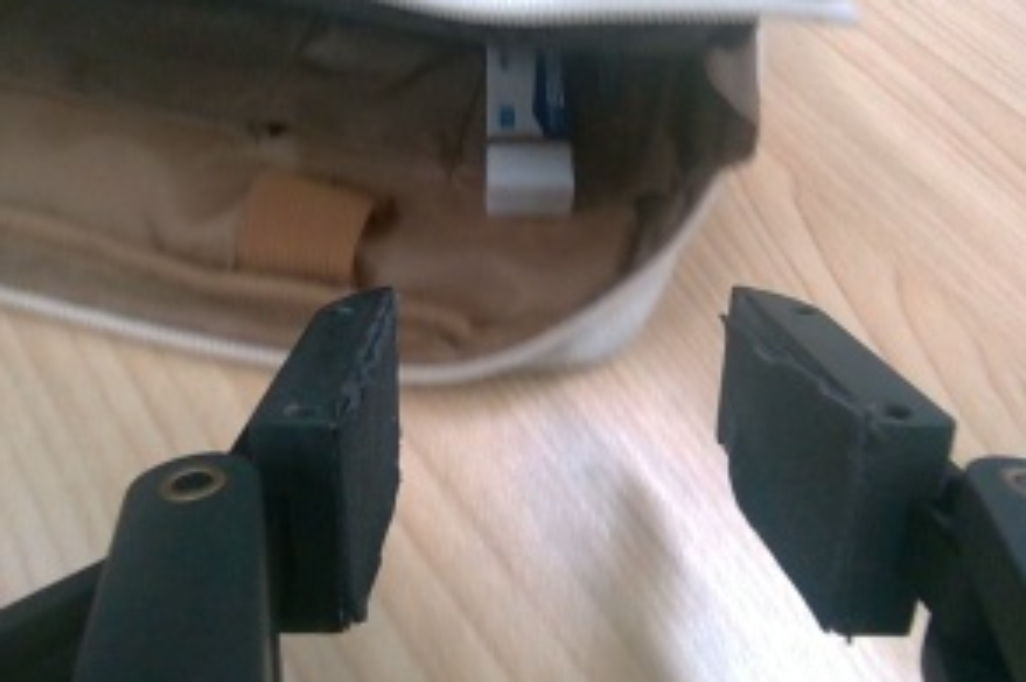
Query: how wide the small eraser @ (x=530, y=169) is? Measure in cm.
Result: Approximately 1.6 cm.
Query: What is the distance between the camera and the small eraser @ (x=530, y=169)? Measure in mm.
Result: Roughly 147 mm.
